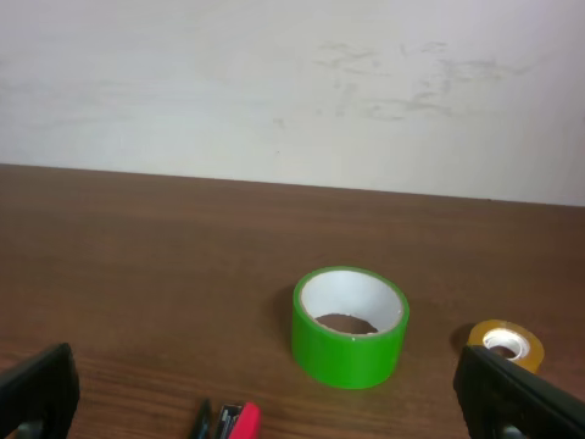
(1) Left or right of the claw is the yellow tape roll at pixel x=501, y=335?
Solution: right
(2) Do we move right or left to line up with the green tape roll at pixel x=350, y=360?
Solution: right
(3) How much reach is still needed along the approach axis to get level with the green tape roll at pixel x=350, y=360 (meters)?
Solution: 0.142
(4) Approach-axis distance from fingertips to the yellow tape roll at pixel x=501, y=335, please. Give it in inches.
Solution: 7.2
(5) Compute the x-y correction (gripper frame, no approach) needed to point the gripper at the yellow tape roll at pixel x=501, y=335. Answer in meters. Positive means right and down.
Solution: (0.190, 0.152)
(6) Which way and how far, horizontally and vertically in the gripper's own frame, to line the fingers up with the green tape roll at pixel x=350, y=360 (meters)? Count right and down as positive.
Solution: (0.057, 0.137)
